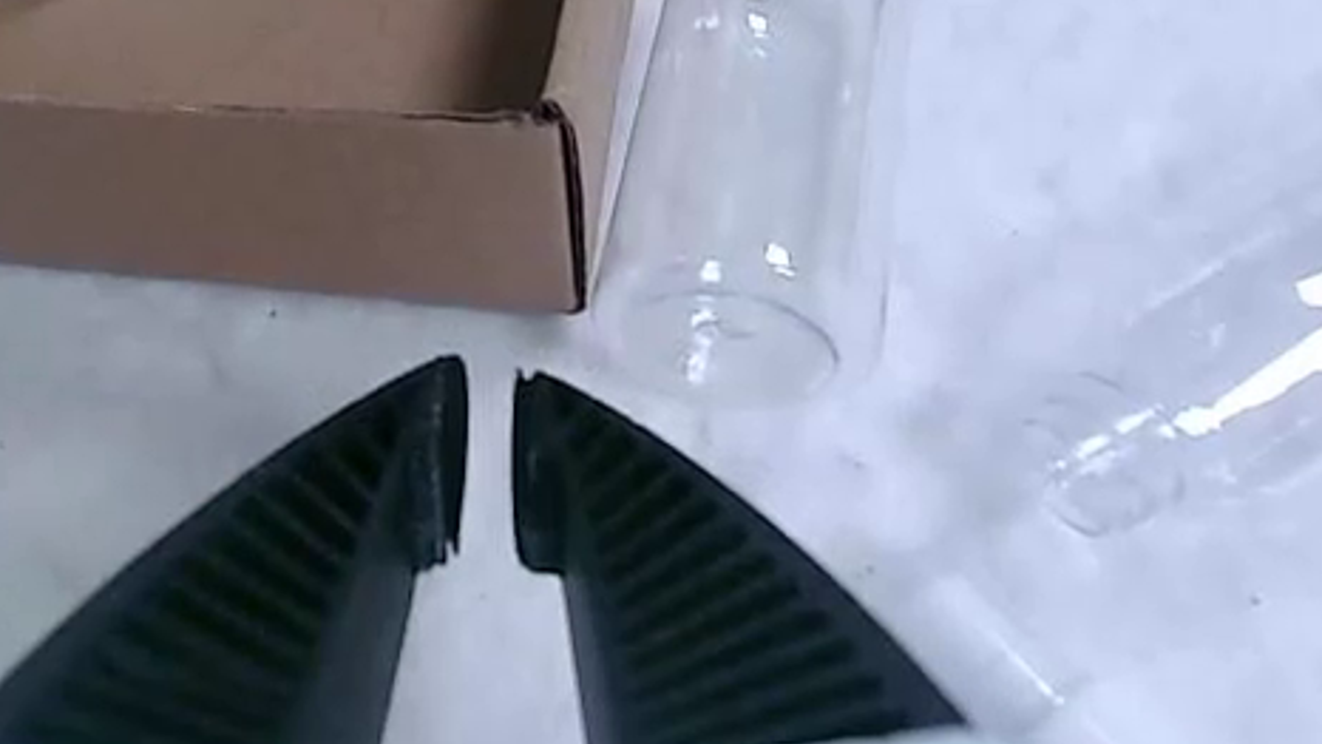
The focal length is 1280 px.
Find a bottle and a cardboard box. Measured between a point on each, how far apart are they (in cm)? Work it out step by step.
Bottle: pixel (744, 288), depth ~ 21.9 cm
Cardboard box: pixel (339, 75), depth ~ 25.3 cm
Gap in the image plane ~ 8.5 cm
Depth gap = 25.3 - 21.9 = 3.4 cm
Total distance = sqrt(gap in the image plane**2 + depth gap**2) = sqrt(8.5**2 + 3.4**2) = 9.2 cm
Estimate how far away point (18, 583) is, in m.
0.196
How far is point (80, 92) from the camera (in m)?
0.253
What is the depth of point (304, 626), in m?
0.097
